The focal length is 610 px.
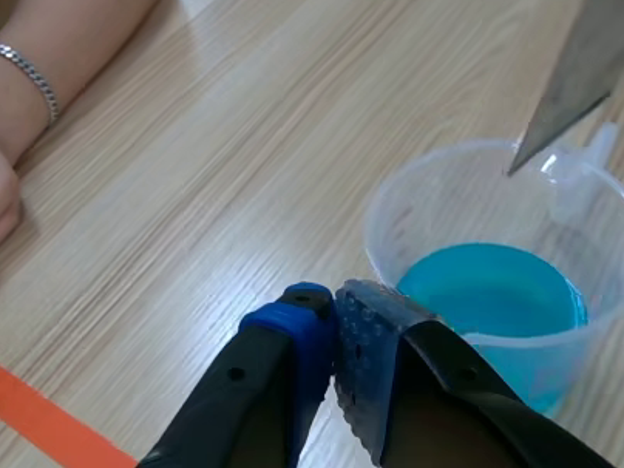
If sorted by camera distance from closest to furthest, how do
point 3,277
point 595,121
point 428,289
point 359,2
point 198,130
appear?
point 428,289 → point 3,277 → point 595,121 → point 198,130 → point 359,2

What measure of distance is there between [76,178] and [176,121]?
0.078 meters

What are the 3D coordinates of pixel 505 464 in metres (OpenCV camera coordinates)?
(0.022, 0.026, 0.068)

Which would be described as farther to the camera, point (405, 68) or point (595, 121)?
point (405, 68)

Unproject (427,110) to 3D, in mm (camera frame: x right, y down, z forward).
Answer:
(72, -78, 395)

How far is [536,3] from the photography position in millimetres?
459

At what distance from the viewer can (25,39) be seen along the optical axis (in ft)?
1.359

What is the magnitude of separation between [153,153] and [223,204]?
73 millimetres

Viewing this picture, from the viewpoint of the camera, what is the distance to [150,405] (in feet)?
0.903

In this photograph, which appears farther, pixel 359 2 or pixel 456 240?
pixel 359 2

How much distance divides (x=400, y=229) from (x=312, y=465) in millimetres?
105

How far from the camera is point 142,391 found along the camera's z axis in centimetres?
28.1

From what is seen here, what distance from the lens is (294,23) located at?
482 millimetres

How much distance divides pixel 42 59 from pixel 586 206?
35.4cm

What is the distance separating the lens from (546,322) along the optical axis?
0.254m

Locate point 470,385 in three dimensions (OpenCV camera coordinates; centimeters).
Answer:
(2.0, 1.9, 7.7)

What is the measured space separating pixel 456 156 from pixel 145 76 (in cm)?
29.9

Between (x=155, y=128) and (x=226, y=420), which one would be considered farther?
(x=155, y=128)

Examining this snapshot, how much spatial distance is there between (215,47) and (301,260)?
22.8cm

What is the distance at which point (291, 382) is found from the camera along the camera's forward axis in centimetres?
9.6

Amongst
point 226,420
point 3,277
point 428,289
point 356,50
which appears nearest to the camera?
point 226,420

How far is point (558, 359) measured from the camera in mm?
191

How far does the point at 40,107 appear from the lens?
1.333 ft
